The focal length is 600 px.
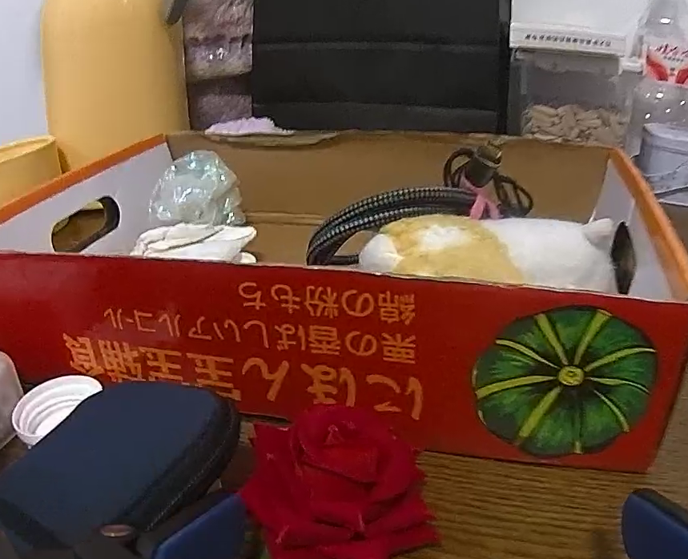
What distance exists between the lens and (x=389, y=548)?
0.507 feet

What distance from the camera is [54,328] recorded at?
0.23 metres

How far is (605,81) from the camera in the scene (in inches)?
18.32

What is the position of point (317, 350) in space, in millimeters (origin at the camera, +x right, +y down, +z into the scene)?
(-9, 23, 195)

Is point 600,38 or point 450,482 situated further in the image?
point 600,38

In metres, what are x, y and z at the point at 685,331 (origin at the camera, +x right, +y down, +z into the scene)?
(0.099, 0.014, 0.155)

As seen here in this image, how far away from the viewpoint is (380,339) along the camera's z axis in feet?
0.61

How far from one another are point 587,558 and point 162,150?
38.5 cm

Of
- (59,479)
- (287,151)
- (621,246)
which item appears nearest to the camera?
(59,479)

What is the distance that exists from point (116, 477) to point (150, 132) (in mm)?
423

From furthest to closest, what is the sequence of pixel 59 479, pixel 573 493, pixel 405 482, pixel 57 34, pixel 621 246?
1. pixel 57 34
2. pixel 621 246
3. pixel 573 493
4. pixel 405 482
5. pixel 59 479

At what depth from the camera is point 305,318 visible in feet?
0.62

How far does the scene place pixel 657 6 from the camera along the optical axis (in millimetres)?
504

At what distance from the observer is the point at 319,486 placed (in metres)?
0.15

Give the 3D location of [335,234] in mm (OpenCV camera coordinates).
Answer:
(-4, -20, 258)

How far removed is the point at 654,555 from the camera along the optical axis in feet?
0.34

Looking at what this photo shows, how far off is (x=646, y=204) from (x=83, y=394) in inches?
9.82

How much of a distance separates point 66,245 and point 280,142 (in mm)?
159

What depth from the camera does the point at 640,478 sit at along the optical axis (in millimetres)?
181

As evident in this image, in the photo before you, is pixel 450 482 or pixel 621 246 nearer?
pixel 450 482

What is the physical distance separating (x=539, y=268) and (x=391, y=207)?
0.07 m

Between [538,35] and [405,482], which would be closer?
[405,482]

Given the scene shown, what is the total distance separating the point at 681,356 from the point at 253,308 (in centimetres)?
13.6
